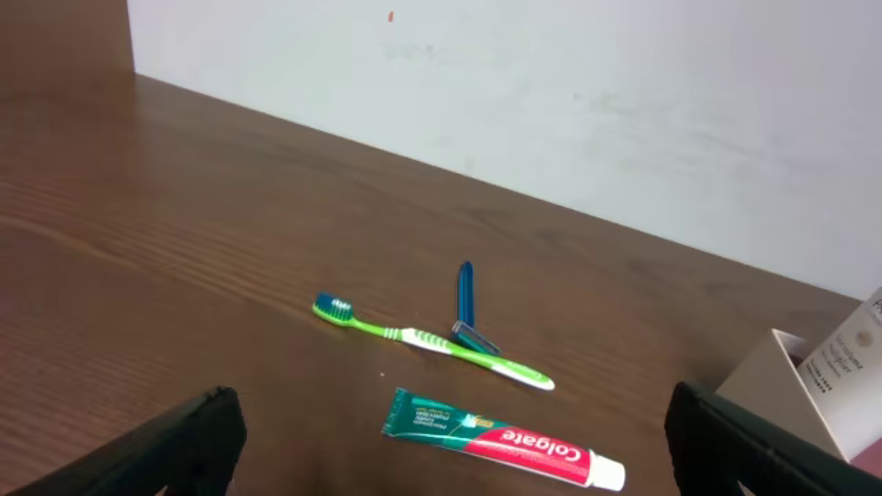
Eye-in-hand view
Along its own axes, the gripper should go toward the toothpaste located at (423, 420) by one centimetre left and fourteen centimetres down.
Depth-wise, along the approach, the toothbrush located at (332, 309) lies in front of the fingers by twenty centimetres.
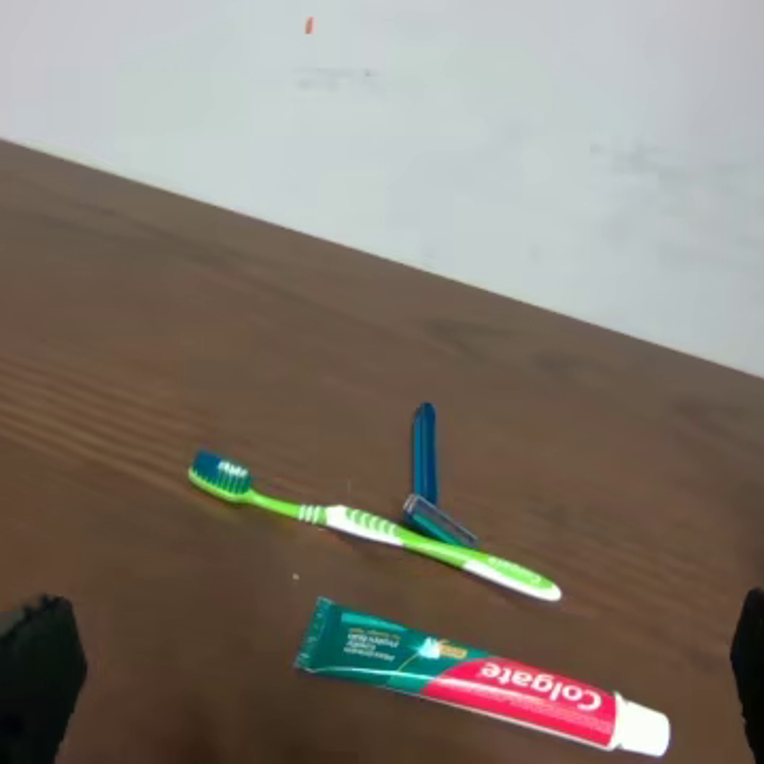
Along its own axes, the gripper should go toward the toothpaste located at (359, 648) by one centimetre left and fourteen centimetres down.
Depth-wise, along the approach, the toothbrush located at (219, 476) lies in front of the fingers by twenty centimetres.
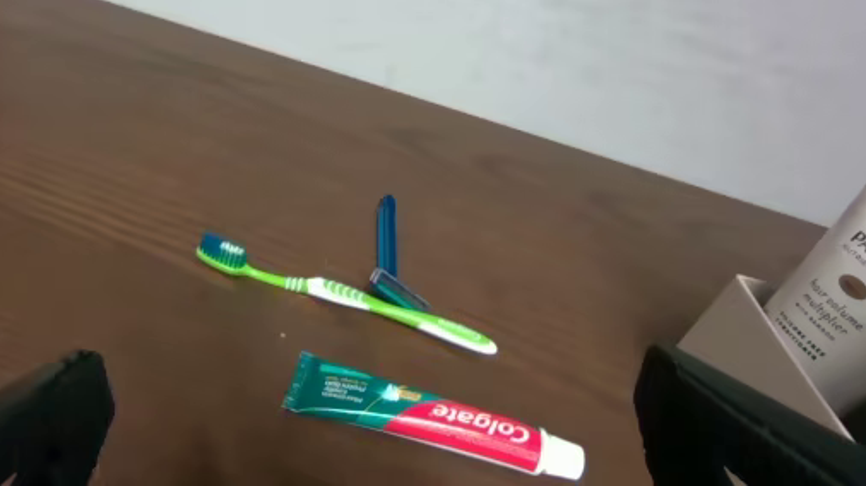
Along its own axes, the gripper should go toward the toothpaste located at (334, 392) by one centimetre left and fourteen centimetres down.
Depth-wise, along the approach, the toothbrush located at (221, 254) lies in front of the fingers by twenty centimetres.
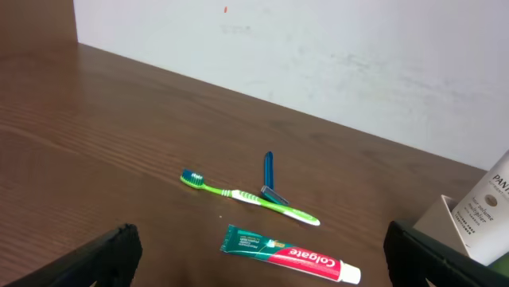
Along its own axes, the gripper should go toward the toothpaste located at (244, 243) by one centimetre left and fourteen centimetres down.
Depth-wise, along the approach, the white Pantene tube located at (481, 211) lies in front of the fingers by twelve centimetres.
